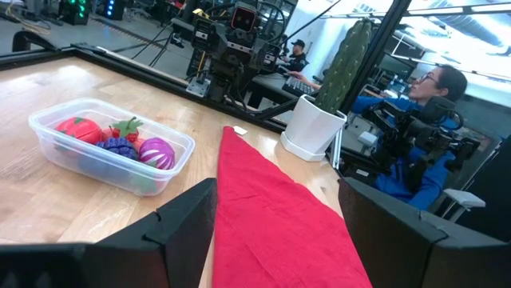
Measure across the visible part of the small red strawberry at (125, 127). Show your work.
True span ~ 3.3 cm
Opposite edges: (114, 124), (137, 130)
Span in the image = sqrt((137 - 114)**2 + (130 - 124)**2) = 24 px
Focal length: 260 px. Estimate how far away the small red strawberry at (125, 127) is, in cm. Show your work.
Depth = focal length * true span / span in the image = 260 * 3.3 / 24 = 35.8 cm
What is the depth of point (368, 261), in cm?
8.5
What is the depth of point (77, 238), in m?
0.236
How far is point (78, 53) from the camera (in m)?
0.629
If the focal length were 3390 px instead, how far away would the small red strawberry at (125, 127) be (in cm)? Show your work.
Depth = focal length * true span / span in the image = 3390 * 3.3 / 24 = 466.1 cm
